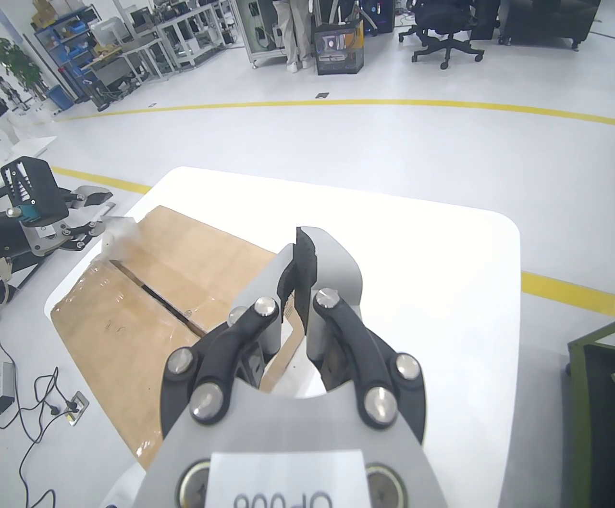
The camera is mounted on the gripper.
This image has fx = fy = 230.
- farther object (the spot at x=351, y=330 | the spot at x=73, y=184): The spot at x=73, y=184
- greater camera distance (the spot at x=341, y=349, the spot at x=378, y=156): The spot at x=378, y=156
- lens-to-spot at x=471, y=457 distance: 9.9 inches
- nearest to cam (the spot at x=476, y=200|the spot at x=170, y=140): The spot at x=476, y=200
- distance the spot at x=341, y=349 to the spot at x=73, y=184: 136.0 inches
- direct distance the spot at x=378, y=156–the spot at x=476, y=200: 26.2 inches
